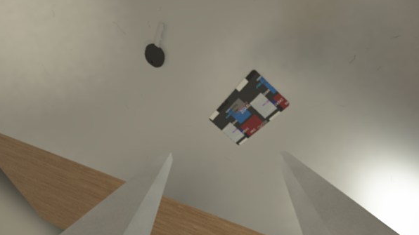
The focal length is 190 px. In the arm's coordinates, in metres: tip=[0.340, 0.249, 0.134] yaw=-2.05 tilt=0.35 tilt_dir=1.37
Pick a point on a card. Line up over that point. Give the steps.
Card: at (248, 108)
Spot straight below the gripper: (255, 98)
Error right in the image: about -0.007 m
Error up in the image: about -0.011 m
Image right, in the arm's axes = (cos(yaw), sin(yaw)) = (cos(-2.05), sin(-2.05)) = (-0.461, -0.887)
Image up, in the arm's axes = (-sin(yaw), cos(yaw)) = (0.887, -0.461)
Move = error right * image right + error up * image up = -0.007 * (-0.461, -0.887) + (-0.011) * (0.887, -0.461) = (-0.007, 0.011) m
Goal = tip + move = (0.340, 0.249) + (-0.007, 0.011) = (0.333, 0.260) m
Length of the move = sqrt((-0.007)^2 + 0.011^2) = 0.013 m
Lined up already (within 0.02 m)? 0.013 < 0.02, so yes
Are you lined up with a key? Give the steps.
Key: at (155, 50)
Spot straight below the gripper: (255, 98)
Error right in the image: about -0.117 m
Error up in the image: about 0.046 m
Image right, in the arm's axes = (cos(yaw), sin(yaw)) = (cos(-2.05), sin(-2.05)) = (-0.461, -0.887)
Image up, in the arm's axes = (-sin(yaw), cos(yaw)) = (0.887, -0.461)
Move = error right * image right + error up * image up = -0.117 * (-0.461, -0.887) + 0.046 * (0.887, -0.461) = (0.095, 0.083) m
Goal = tip + move = (0.340, 0.249) + (0.095, 0.083) = (0.435, 0.332) m
Length of the move = sqrt(0.095^2 + 0.083^2) = 0.126 m
Lined up (within 0.02 m)? 0.126 >= 0.02, so no
